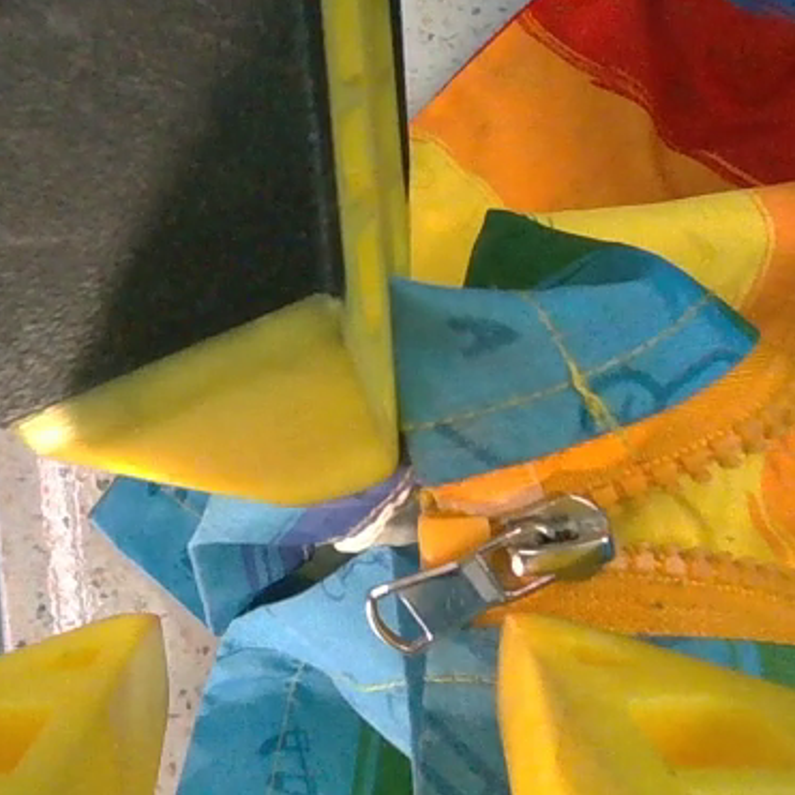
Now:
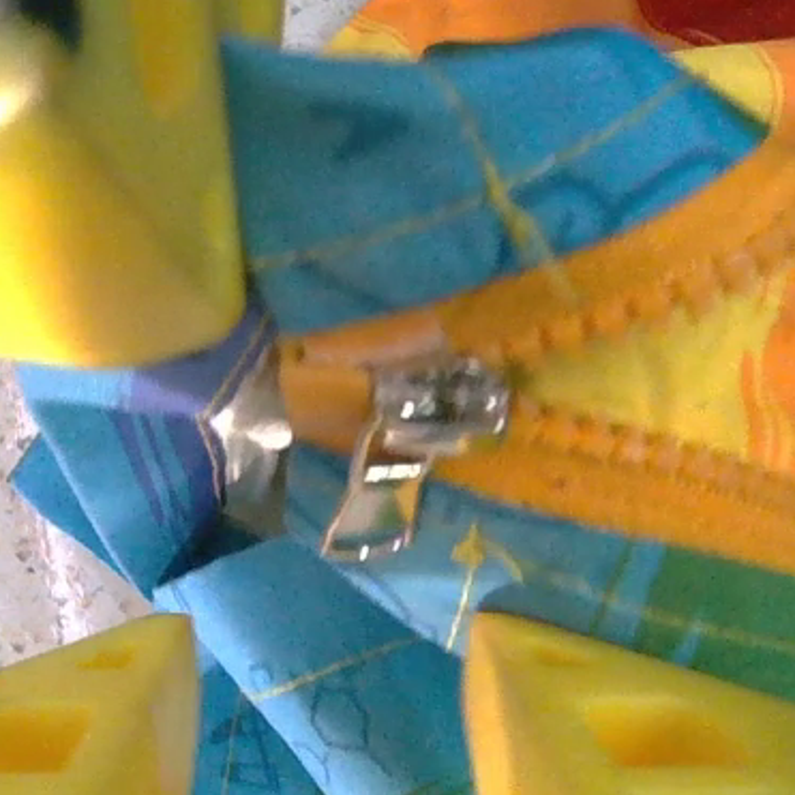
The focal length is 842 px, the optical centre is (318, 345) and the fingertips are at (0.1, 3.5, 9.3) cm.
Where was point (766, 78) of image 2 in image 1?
[760, 223]
